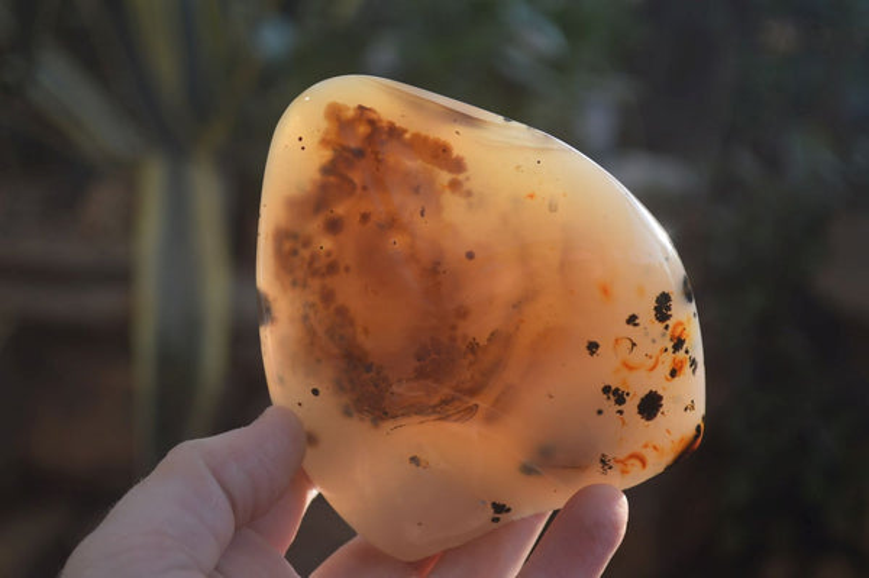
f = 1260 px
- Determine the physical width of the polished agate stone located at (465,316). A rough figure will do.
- 81 mm
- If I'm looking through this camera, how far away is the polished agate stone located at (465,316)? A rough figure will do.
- 243 mm
